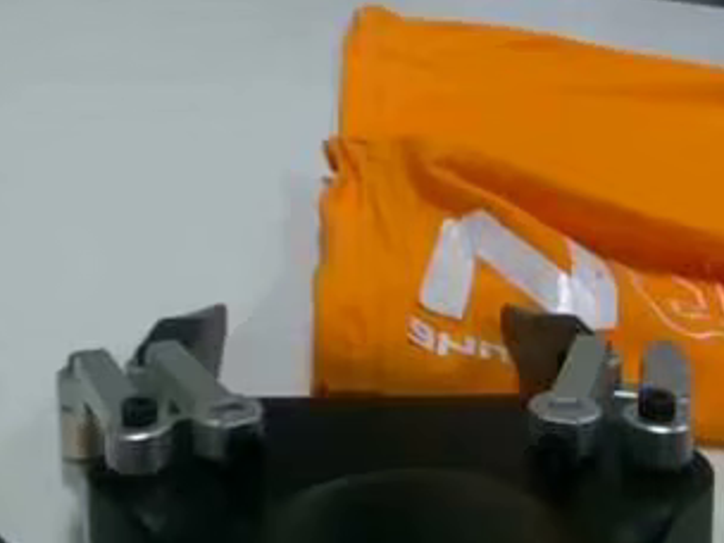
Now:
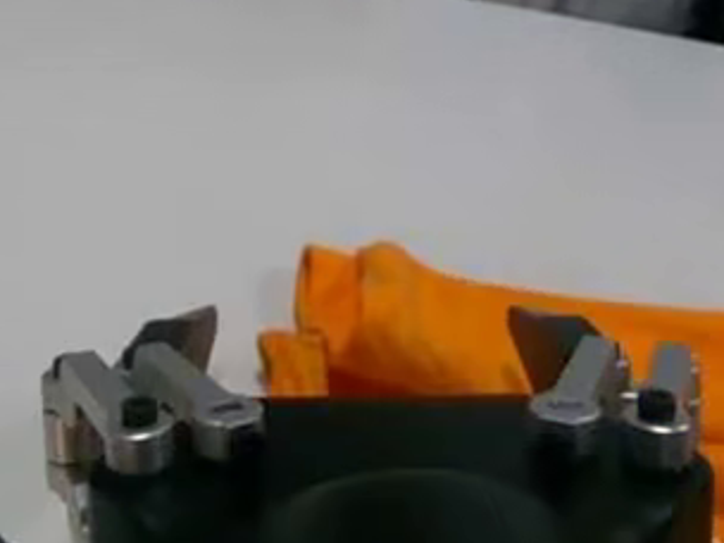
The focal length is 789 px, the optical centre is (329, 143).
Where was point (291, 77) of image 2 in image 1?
[309, 55]
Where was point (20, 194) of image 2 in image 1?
[21, 173]
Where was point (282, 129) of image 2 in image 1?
[298, 105]
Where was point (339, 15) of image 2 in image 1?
out of view
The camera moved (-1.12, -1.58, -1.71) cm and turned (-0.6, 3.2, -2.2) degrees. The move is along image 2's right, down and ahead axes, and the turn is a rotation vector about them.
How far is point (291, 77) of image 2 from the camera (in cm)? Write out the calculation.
Same point in image 1: (309, 55)
Lens distortion: small
Without the rotation = (309, 55) rotated by (0.6, -3.2, 2.2) degrees = (268, 45)
Parallax in y = 45 - 77 = -32 px
Pixels from centre = 45 - 143 = -98 px
Depth = (focal length * move down - pixels from centre * move ahead) / parallax = (789 * (-1.58) - (-98) * (-1.71)) / (-32) = (-1246.62 - 167.58) / (-32) = -1414.2 / (-32) = 44.2 cm
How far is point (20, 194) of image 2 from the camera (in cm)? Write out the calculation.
Same point in image 1: (21, 173)
Lens distortion: small
Without the rotation = (21, 173) rotated by (0.6, -3.2, 2.2) degrees = (-32, 152)
Parallax in x = -32 - 20 = -52 px
Pixels from centre = -32 - 329 = -361 px
Depth = (focal length * move right - pixels from centre * move ahead) / parallax = (789 * (-1.12) - (-361) * (-1.71)) / (-52) = (-883.68 - 617.31) / (-52) = -1500.99 / (-52) = 28.9 cm
